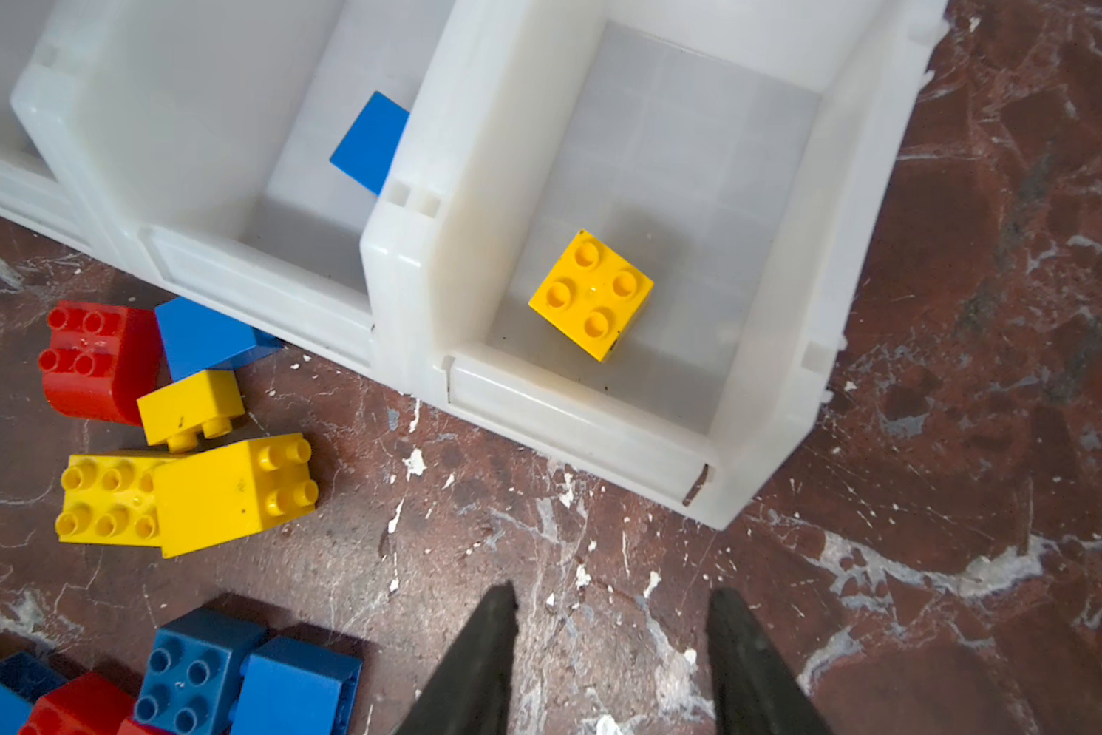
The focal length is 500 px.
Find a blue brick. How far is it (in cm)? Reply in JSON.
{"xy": [300, 679], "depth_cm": 19.2}
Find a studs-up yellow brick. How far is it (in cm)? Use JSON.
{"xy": [590, 297], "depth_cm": 17.2}
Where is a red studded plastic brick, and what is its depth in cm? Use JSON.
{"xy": [98, 365], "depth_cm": 20.3}
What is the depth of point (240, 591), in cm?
21.3
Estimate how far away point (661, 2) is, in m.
0.20
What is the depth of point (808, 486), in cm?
20.2
